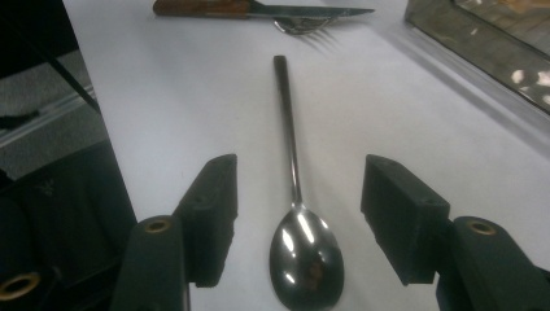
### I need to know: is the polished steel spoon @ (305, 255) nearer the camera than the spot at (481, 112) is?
yes

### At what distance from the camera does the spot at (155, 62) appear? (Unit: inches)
Its depth is about 9.6 in.

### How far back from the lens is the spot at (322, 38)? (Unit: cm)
It's roughly 23.0 cm from the lens.

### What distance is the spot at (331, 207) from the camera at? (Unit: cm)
Approximately 16.2 cm.

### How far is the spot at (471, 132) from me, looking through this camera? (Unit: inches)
Somewhere near 6.8 in.

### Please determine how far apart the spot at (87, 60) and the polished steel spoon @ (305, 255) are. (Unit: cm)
Around 26.2 cm, point to point.

